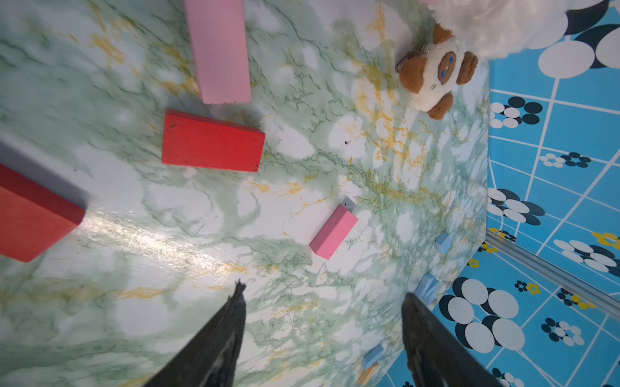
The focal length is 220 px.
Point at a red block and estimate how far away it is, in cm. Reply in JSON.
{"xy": [203, 143], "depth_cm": 14.2}
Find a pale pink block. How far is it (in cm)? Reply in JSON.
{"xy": [216, 19], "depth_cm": 12.0}
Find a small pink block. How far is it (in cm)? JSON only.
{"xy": [334, 231], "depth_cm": 26.3}
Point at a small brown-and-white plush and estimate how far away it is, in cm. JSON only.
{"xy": [442, 67], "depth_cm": 22.3}
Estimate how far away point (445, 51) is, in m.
0.219
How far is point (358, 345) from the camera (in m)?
0.489
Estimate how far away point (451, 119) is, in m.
0.340
